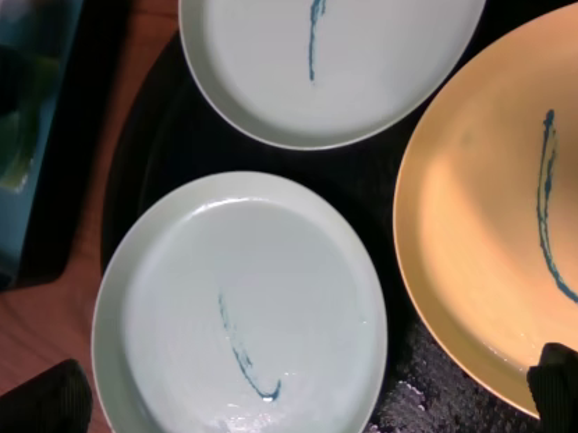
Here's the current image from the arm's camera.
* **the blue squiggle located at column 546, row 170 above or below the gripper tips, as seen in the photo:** above
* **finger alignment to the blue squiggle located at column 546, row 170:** 115 mm right, then 6 mm up
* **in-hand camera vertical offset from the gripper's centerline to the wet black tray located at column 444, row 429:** 118 mm down
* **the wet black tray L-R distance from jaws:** 73 mm right
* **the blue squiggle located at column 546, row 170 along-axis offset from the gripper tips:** 131 mm
